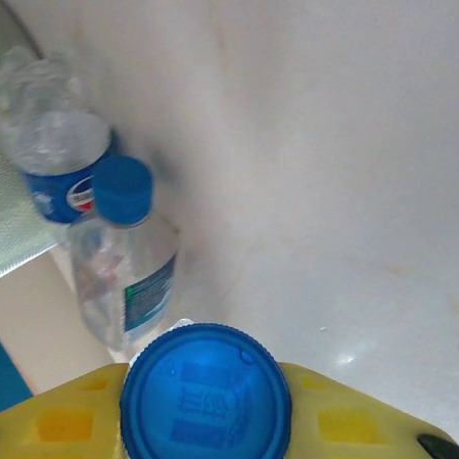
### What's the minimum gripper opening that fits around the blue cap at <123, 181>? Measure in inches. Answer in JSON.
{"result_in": 1.1}

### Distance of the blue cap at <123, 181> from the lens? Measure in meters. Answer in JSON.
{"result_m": 0.191}

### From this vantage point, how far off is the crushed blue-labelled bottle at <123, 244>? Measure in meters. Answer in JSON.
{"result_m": 0.218}

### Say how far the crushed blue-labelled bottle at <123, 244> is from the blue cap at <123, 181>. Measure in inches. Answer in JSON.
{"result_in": 1.6}

